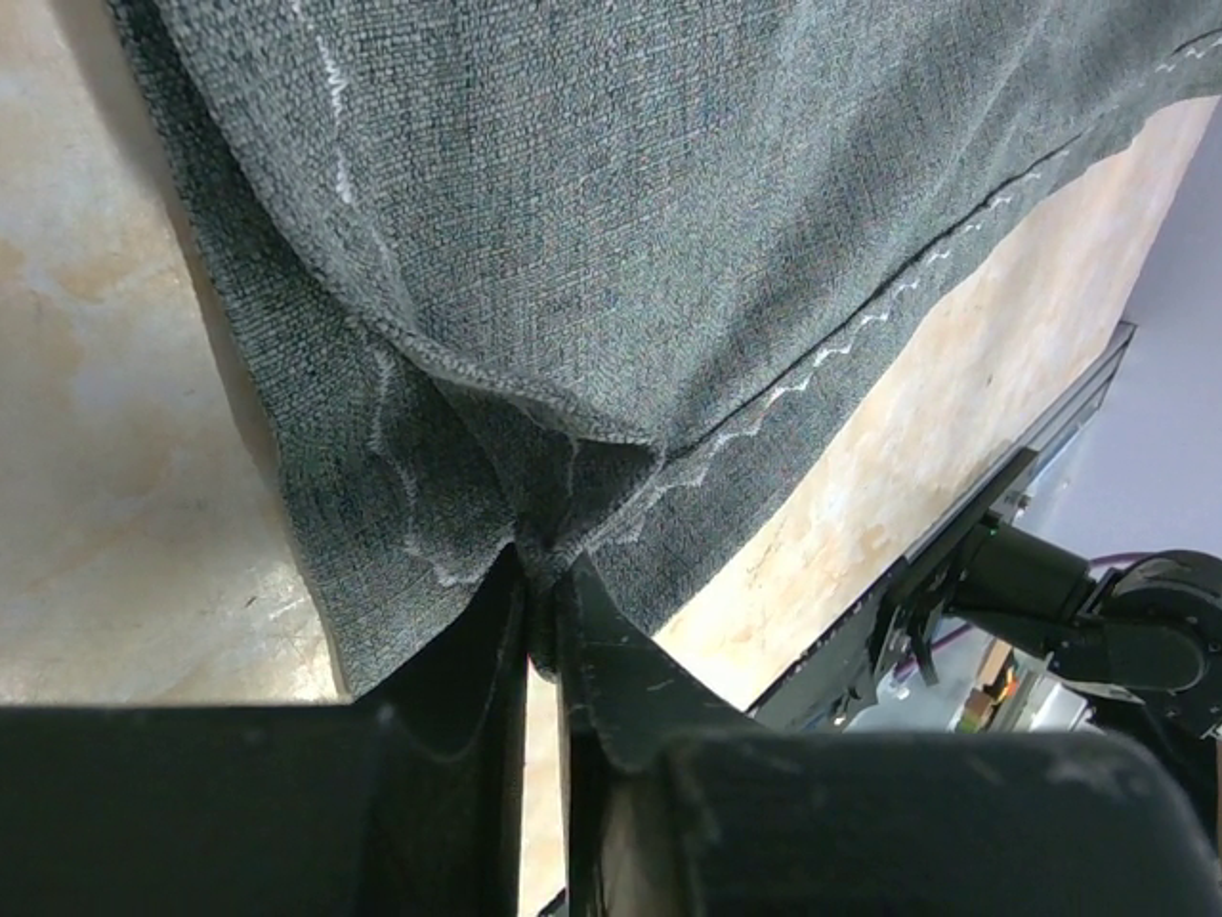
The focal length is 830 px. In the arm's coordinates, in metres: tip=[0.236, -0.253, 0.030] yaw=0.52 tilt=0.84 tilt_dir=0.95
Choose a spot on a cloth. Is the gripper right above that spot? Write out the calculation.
Cloth: at (589, 228)
Going straight down, the gripper lands at: (493, 533)
Gap right in the picture ~ 0.024 m
Gap up in the picture ~ 0.053 m
Picture right, in the arm's axes = (cos(yaw), sin(yaw)) = (cos(0.52), sin(0.52)) = (0.868, 0.497)
Picture up, in the arm's axes = (-sin(yaw), cos(yaw)) = (-0.497, 0.868)
Move = gap right * picture right + gap up * picture up = 0.024 * (0.868, 0.497) + 0.053 * (-0.497, 0.868) = (-0.006, 0.058) m
Goal = tip + move = (0.236, -0.253) + (-0.006, 0.058) = (0.230, -0.195) m
Length of the move = sqrt((-0.006)**2 + 0.058**2) = 0.058 m
Lined up (within 0.02 m)? 0.058 >= 0.02, so no
